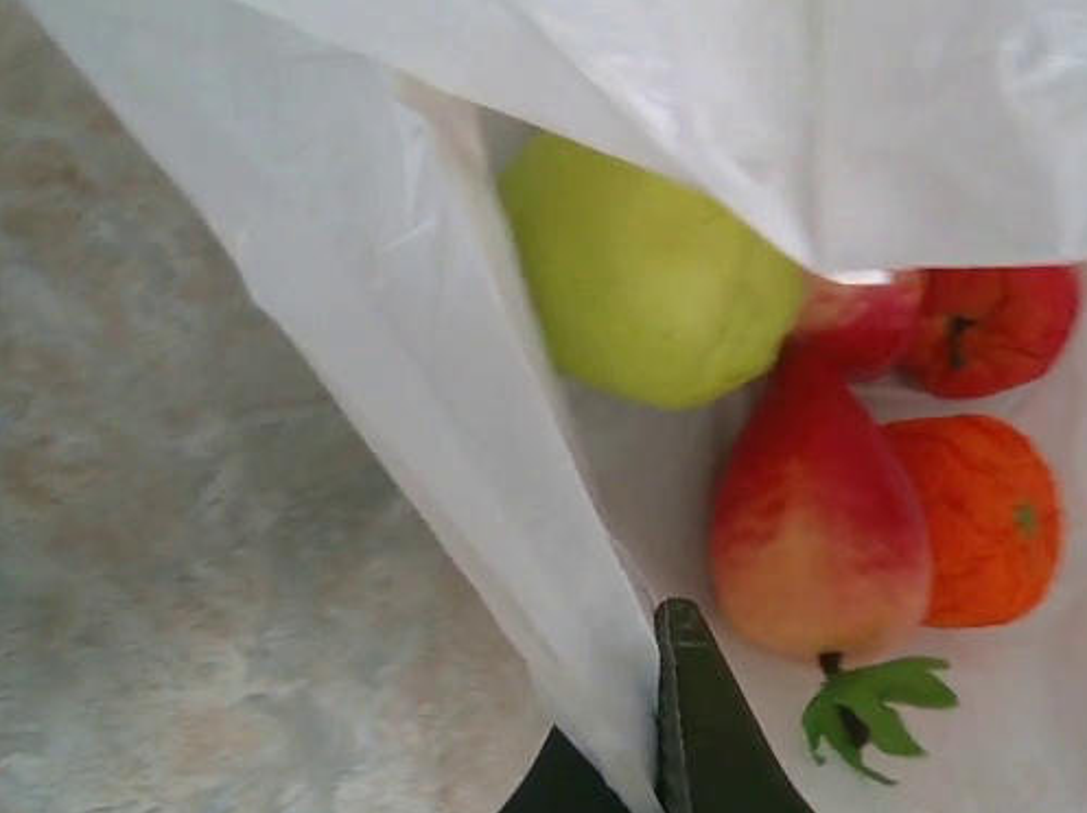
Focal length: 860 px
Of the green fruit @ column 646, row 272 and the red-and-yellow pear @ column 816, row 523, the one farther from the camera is the red-and-yellow pear.
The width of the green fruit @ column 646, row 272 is 5.7 cm.
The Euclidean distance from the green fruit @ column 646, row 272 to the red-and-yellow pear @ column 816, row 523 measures 6.7 cm.
